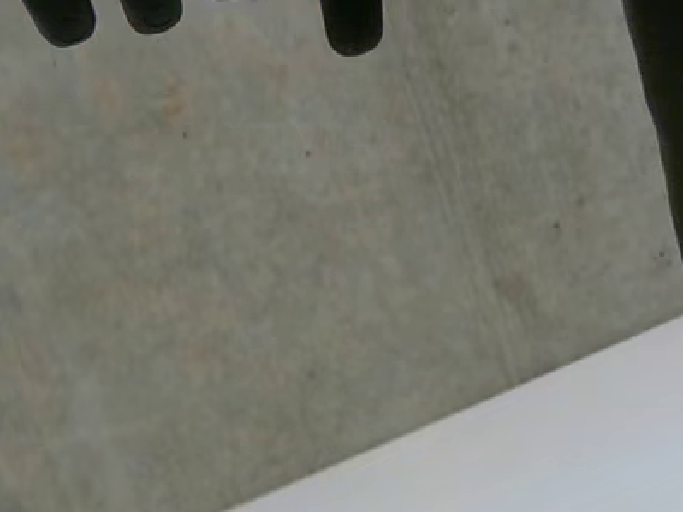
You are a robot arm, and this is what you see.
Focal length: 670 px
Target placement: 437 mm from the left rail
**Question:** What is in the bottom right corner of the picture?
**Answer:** It is a smooth, plain whitish surface with a straight slanting edge.

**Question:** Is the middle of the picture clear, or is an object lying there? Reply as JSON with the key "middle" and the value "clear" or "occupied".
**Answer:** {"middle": "clear"}

**Question:** distance from camera to the point seen at (233, 278) (millimetres)? No need to be exact. Leave out the unit.
**Answer:** 682

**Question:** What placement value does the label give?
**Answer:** 437 mm

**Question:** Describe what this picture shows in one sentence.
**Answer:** A mottled grey surface with faint streaks and specks fills most of the view, with a smooth whitish area at the lower right and dark shapes along the top and right edges.

